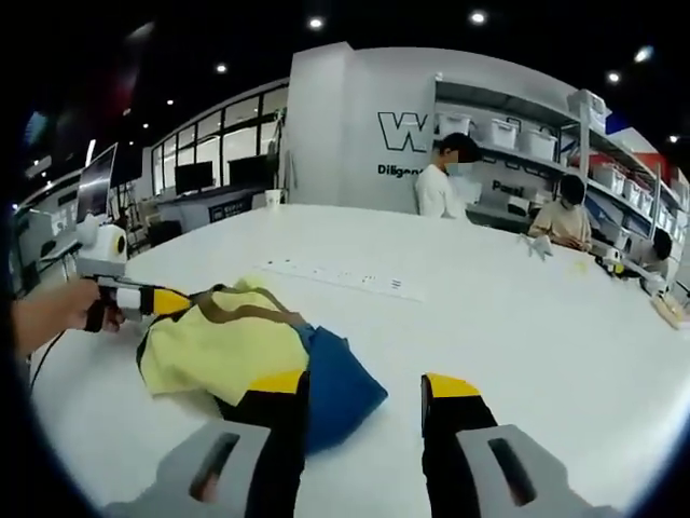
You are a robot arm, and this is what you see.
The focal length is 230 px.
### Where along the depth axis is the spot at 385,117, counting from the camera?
~2.12 m

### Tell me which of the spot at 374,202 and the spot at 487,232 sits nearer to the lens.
the spot at 487,232

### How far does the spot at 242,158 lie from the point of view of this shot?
~3.06 m

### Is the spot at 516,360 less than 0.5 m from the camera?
yes

